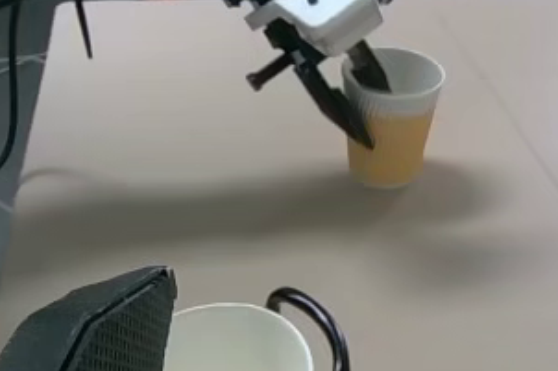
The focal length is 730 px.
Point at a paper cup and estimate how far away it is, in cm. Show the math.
Location: (400, 126)
Opposite edges: (393, 48), (393, 187)
Span in pixels = 187 - 48 = 139 px
Real span ≈ 9.9 cm
Distance from the camera = focal length × real span / span in pixels = 730 × 9.9 / 139 = 52.0 cm
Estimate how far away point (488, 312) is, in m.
0.44
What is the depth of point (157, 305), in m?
0.10
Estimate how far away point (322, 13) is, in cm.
41.7
